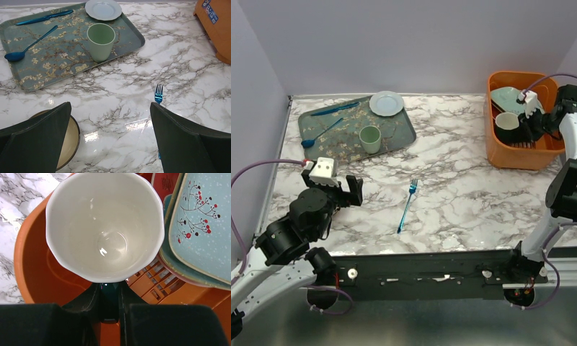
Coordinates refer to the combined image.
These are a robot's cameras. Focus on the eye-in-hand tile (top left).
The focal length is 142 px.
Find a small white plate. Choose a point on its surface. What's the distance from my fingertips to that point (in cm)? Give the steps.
Where the fingertips would meet: at (110, 105), depth ~ 14.9 cm
Small white plate: at (103, 9), depth ~ 58.5 cm
Ahead = object depth - fingertip depth = 58.5 - 14.9 = 43.6 cm
Right of the fingertips ~ -4.7 cm
Down from the fingertips ~ -34.8 cm
Distance = sqrt(ahead**2 + right**2 + down**2) = sqrt(43.6**2 + (-4.7)**2 + (-34.8)**2) = 56.0 cm
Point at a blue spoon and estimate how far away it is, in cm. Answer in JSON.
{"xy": [15, 56], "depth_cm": 42.4}
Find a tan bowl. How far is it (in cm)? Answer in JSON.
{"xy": [70, 140], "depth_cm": 35.0}
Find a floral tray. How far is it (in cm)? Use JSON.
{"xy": [54, 61], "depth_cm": 45.3}
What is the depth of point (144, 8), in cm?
64.6
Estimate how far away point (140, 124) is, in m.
0.397
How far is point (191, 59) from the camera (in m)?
0.530
